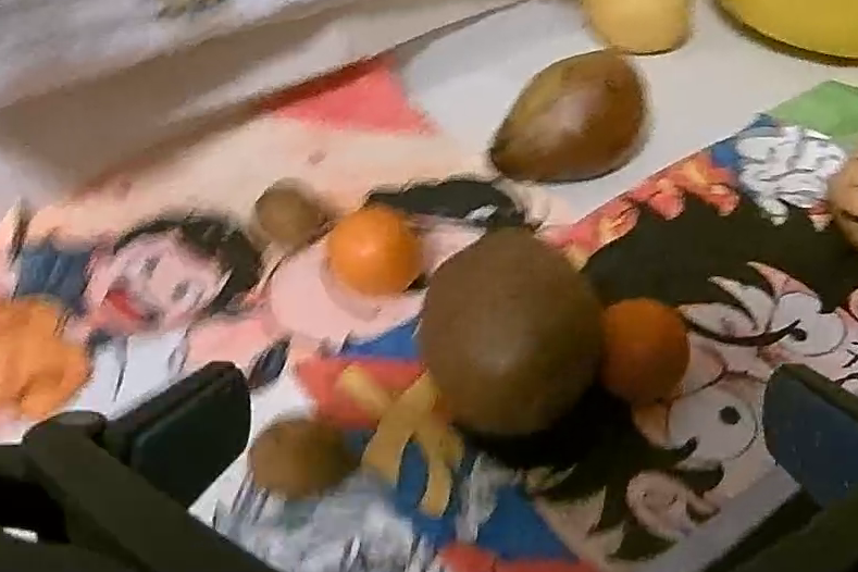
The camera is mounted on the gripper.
- In standard pixel coordinates, does the small orange fruit @ x=369, y=247 have a larger x-coordinate than the large brown fruit @ x=508, y=335?
Options: no | yes
- no
- If the camera were pointing due north, would the large brown fruit @ x=508, y=335 be west or east of the small orange fruit @ x=369, y=247?
Options: east | west
- east
